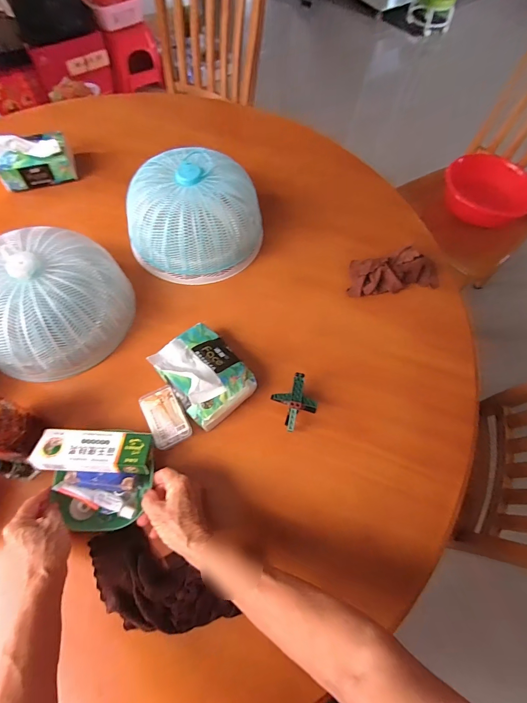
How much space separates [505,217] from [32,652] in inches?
57.81

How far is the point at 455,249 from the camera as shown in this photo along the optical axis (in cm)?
126.2

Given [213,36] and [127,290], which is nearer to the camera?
[127,290]

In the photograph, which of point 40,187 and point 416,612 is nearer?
point 40,187

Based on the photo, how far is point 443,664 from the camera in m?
1.243

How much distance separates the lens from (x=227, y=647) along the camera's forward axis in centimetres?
44.4

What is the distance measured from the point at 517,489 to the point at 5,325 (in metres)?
0.971

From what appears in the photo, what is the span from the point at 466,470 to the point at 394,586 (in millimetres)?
189

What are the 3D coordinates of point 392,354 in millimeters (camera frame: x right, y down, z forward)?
(218, 6, 593)

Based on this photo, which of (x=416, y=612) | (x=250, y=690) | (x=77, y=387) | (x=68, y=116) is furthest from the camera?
(x=416, y=612)

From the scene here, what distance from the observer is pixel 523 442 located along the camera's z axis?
2.496ft

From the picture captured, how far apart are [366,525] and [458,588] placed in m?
1.212

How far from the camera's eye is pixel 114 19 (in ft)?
5.864

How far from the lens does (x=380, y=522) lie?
0.477 metres

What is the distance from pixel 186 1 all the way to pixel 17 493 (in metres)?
1.473

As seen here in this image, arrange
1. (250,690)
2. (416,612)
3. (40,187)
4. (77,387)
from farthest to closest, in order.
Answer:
1. (416,612)
2. (40,187)
3. (77,387)
4. (250,690)

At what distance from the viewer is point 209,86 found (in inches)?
50.35

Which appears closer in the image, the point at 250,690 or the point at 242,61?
the point at 250,690

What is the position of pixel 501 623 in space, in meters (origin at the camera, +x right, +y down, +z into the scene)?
(0.845, 0.968, 1.238)

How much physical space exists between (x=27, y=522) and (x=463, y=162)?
136.3cm

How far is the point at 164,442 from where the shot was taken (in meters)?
0.484

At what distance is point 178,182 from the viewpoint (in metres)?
0.557

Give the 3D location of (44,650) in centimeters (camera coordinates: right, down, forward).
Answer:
(-20.2, 27.6, 31.3)
